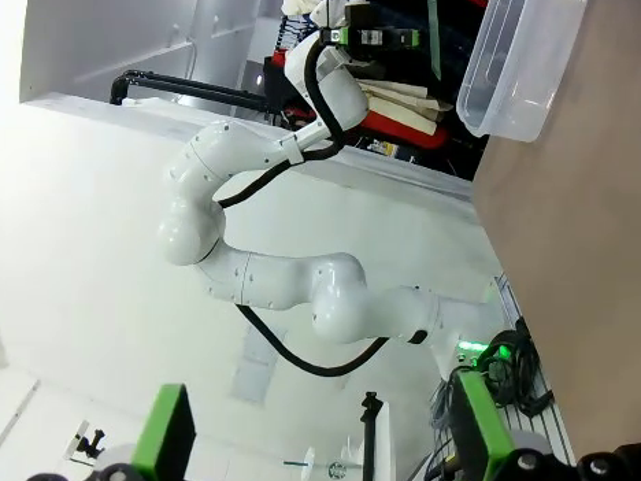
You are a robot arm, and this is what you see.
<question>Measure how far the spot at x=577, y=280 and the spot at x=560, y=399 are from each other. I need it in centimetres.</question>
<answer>13.9 centimetres</answer>
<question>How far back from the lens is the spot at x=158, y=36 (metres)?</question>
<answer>3.308 metres</answer>
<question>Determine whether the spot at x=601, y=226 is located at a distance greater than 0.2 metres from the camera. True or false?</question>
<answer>true</answer>
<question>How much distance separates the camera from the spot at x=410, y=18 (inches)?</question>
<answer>67.2 inches</answer>
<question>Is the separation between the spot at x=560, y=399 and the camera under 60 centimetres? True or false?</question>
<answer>true</answer>
